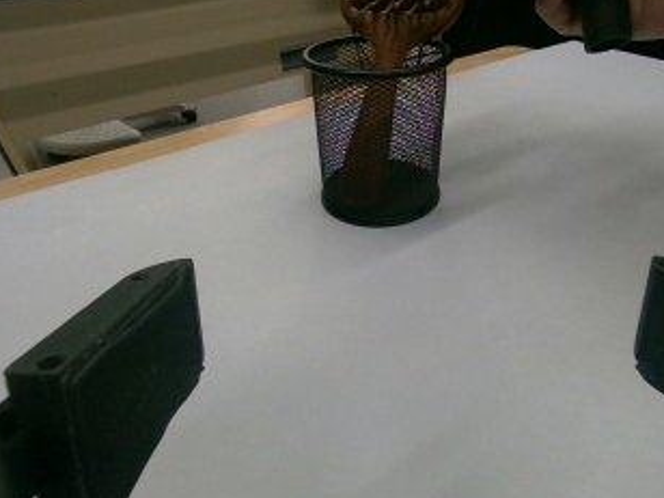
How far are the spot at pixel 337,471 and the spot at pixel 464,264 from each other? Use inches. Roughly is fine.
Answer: Roughly 5 inches.
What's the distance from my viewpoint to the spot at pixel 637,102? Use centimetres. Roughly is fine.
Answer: Estimated at 43 centimetres.
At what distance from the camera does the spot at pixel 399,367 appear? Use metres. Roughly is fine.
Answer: Its depth is about 0.21 metres.
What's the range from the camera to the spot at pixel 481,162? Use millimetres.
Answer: Roughly 359 millimetres from the viewpoint.
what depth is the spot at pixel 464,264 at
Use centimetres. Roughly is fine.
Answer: That's 26 centimetres.
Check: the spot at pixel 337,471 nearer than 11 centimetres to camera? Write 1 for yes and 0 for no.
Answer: 0
